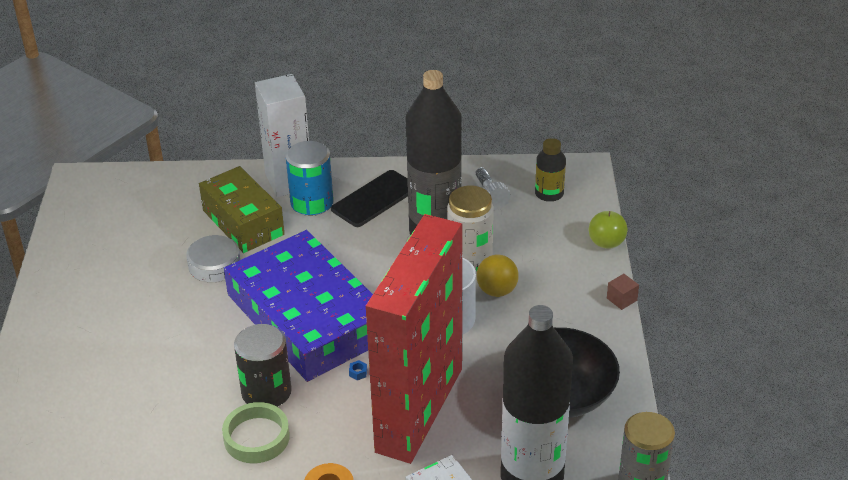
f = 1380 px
Estimate how far from the lens the bottle at <536, 401> is.
Options: 8.0 m | 2.9 m | 1.8 m | 4.8 m
1.8 m
Compute the norm of the vector from the box at <303, 302> to the bottle at <536, 401>.
Options: 0.3 m | 0.9 m | 0.5 m
0.5 m
Give me the depth of the spot at <263, 208>.
Options: 7.5 m | 4.1 m | 2.3 m
2.3 m
Give an estimate of the distance between the spot at <450, 286> and the spot at <191, 252>.
Options: 0.9 m | 0.5 m
0.5 m
